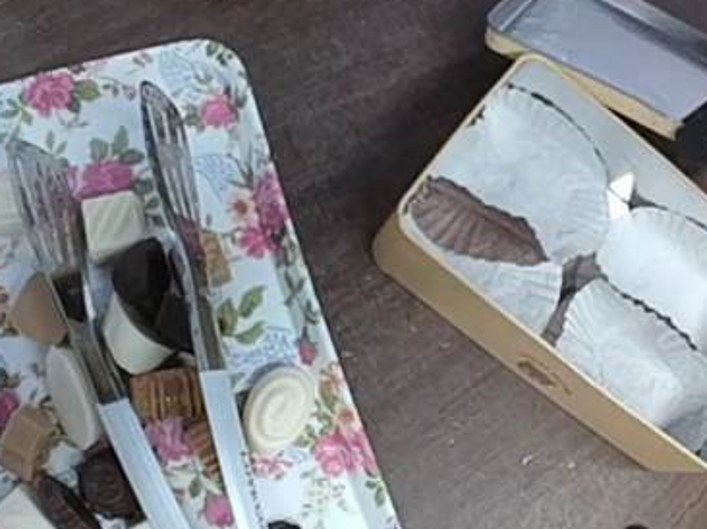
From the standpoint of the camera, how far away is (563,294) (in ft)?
0.97

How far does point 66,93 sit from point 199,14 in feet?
0.26

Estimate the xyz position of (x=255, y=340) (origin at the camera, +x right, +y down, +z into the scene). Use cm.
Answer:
(-4.1, 3.2, 27.3)

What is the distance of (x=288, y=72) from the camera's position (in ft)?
1.02

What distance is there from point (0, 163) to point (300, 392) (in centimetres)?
17.0

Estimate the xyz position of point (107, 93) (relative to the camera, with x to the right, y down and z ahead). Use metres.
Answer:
(-0.118, -0.078, 0.286)

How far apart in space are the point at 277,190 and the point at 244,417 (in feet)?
0.31

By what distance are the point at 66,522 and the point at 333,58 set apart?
243 millimetres

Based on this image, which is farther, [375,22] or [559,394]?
[375,22]

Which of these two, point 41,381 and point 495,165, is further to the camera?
point 495,165

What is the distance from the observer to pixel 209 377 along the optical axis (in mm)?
221

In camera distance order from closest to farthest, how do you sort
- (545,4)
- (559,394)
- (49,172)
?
1. (49,172)
2. (559,394)
3. (545,4)

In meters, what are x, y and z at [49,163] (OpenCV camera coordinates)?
(-0.133, -0.041, 0.260)

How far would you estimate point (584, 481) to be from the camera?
11.22 inches

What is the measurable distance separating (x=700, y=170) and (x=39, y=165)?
351mm

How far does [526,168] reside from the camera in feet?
1.01

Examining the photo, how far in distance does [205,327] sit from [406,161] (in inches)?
5.30

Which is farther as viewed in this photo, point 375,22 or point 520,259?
point 375,22

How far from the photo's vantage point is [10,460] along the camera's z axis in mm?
222

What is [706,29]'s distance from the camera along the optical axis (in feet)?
1.25

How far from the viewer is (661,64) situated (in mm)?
353

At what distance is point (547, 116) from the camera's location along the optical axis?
0.30 m

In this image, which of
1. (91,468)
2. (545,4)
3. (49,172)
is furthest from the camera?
(545,4)
